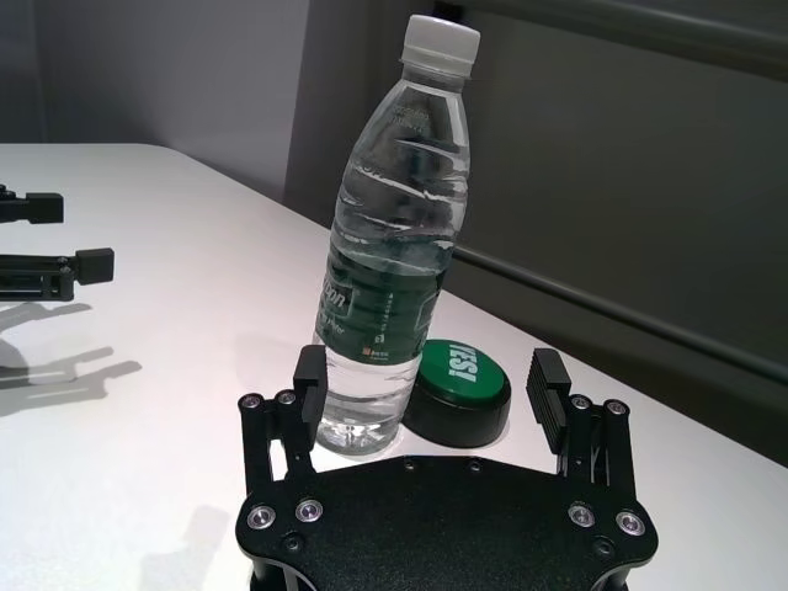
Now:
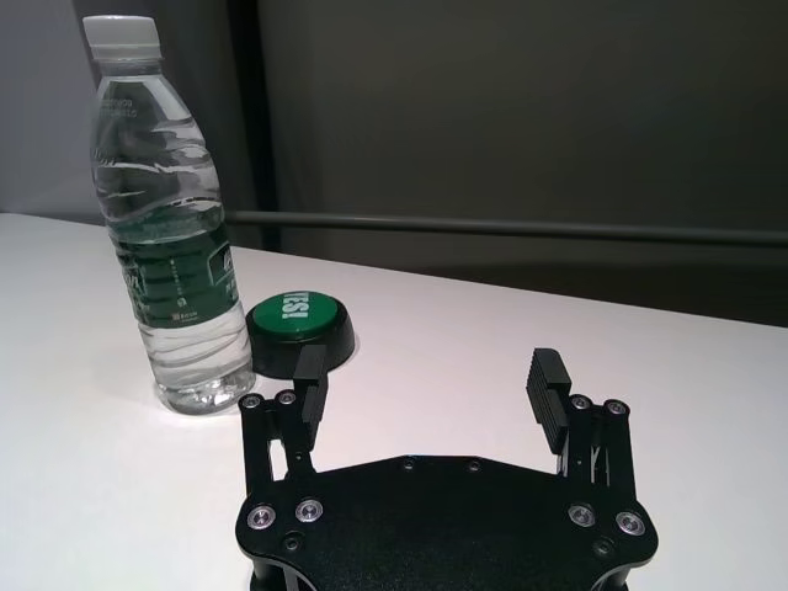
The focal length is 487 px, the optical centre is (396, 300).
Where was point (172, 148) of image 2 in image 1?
[445, 176]
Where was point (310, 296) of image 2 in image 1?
[478, 356]
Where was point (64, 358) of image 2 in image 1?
[199, 329]
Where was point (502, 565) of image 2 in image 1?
on the gripper
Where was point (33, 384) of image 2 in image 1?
[168, 349]
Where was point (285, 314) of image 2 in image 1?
[452, 370]
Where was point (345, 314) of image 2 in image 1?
[507, 394]
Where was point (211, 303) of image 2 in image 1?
[403, 348]
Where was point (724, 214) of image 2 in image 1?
out of view
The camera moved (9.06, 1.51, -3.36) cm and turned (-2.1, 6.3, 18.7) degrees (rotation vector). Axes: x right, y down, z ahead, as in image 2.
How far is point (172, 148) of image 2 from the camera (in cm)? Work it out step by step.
Same point in image 1: (445, 176)
Lens distortion: small
Without the rotation = (445, 176) rotated by (2.1, -6.3, -18.7) degrees = (347, 157)
Disparity in x = 347 - 172 = 175 px
Pixels from centre = 347 - 396 = -49 px
Depth = (focal length · move right - pixels from centre · move ahead) / disparity = (487 · 9.06 - (-49) · (-3.36)) / 175 = (4412.22 - 164.64) / 175 = 4247.58 / 175 = 24.3 cm
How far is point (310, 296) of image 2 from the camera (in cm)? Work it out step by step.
Same point in image 1: (478, 356)
Lens distortion: small
Without the rotation = (478, 356) rotated by (2.1, -6.3, -18.7) degrees = (435, 317)
Disparity in x = 435 - 310 = 125 px
Pixels from centre = 435 - 396 = 39 px
Depth = (focal length · move right - pixels from centre · move ahead) / disparity = (487 · 9.06 - 39 · (-3.36)) / 125 = (4412.22 - (-131.04)) / 125 = 4543.26 / 125 = 36.3 cm
